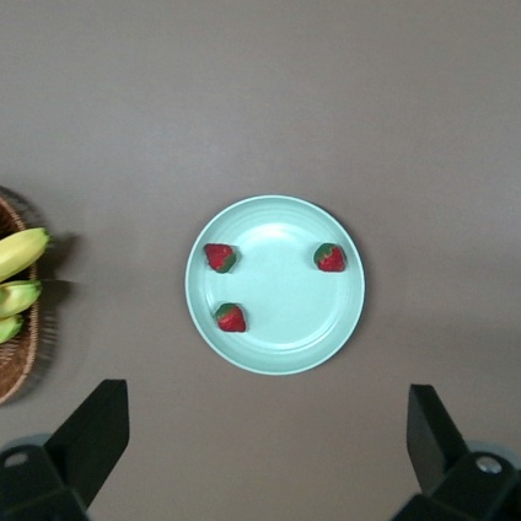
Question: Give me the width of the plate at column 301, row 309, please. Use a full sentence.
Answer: The estimated width of the plate at column 301, row 309 is 19.8 centimeters.

